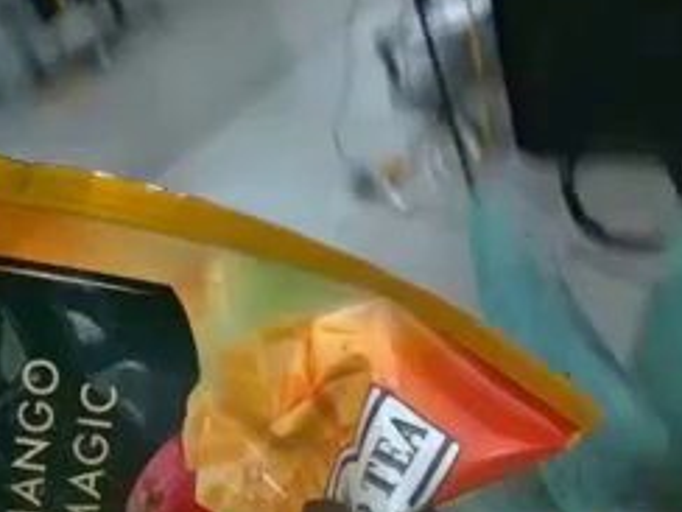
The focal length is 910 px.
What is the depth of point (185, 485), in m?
0.114
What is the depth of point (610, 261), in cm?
203.1
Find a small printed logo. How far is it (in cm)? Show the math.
Location: (395, 465)
Edge pixels: (350, 448), (431, 498)
Apparent size = √((431 − 350)² + (498 − 448)²) = 95 px
Physical size ≈ 1.1 cm
Depth = focal length × physical size ÷ apparent size = 910 × 1.1 ÷ 95 = 10.5 cm
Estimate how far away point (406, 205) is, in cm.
254.4
